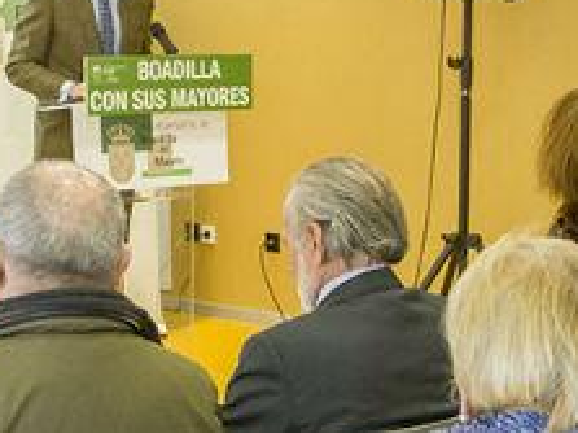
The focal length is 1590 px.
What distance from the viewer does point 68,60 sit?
6.03m

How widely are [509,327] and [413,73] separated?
5.09m

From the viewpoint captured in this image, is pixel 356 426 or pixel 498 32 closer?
pixel 356 426

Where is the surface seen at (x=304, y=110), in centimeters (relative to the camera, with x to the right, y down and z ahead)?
(7, -47, 705)

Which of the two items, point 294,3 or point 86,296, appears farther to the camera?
point 294,3

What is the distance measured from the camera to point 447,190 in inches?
260

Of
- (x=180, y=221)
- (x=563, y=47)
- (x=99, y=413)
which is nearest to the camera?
(x=99, y=413)

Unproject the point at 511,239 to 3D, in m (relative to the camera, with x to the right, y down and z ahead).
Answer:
(0.25, 0.03, 1.77)

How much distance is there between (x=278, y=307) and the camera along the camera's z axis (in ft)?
23.5

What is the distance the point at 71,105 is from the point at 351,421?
353 cm

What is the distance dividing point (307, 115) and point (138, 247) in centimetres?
107

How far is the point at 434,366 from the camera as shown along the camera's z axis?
2.51m

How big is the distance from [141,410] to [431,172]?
15.0 feet

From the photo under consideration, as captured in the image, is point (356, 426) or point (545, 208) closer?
point (356, 426)

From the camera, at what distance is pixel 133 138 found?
19.2ft

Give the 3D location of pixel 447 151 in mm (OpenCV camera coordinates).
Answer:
(651, -266, 6567)

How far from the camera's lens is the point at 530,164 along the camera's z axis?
630 cm

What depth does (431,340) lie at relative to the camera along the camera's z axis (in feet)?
8.30

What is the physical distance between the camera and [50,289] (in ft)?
7.54

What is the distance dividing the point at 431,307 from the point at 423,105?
4.08 metres

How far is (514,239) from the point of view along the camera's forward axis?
177 centimetres

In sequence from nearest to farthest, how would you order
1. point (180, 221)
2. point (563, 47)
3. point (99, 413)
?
point (99, 413) → point (563, 47) → point (180, 221)

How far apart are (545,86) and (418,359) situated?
153 inches
